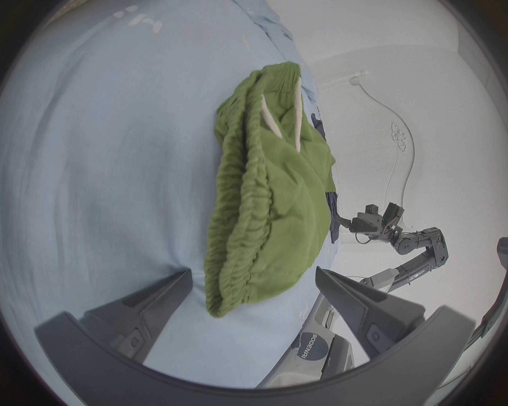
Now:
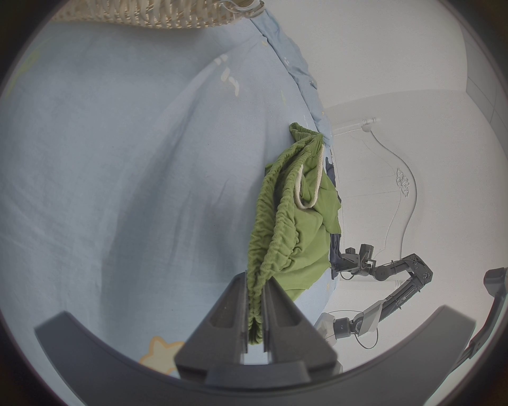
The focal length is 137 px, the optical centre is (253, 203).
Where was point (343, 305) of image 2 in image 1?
[345, 269]
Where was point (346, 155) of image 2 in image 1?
[335, 110]
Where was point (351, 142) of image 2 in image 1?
[339, 97]
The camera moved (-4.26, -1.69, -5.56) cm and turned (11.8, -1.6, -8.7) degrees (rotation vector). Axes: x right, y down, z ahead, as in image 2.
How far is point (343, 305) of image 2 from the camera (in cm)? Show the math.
In image 1: (345, 269)
Lens distortion: too large to triangulate
Estimated depth ≈ 68.3 cm
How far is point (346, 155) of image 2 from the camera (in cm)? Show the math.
In image 1: (335, 110)
Lens distortion: too large to triangulate
Estimated depth ≈ 103.6 cm
